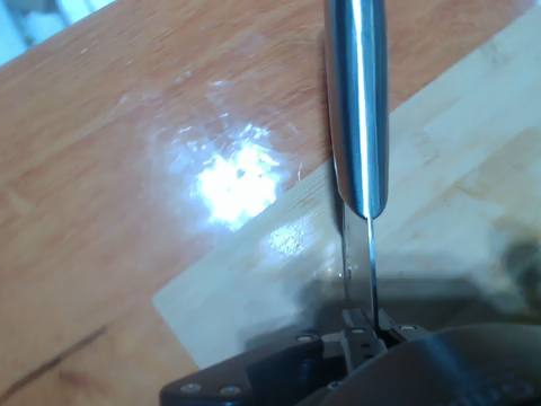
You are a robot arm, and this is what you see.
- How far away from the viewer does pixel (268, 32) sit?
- About 31.8 centimeters.
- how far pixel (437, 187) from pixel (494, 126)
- About 4.8 centimeters.
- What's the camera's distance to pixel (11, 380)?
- About 31.5 centimeters.
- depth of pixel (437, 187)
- About 29.7 centimeters.
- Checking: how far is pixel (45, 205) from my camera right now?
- About 31.7 centimeters.
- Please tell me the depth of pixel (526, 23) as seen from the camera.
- About 29.9 centimeters.
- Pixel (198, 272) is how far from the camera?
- About 30.0 centimeters.
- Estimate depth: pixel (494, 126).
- About 29.7 centimeters.
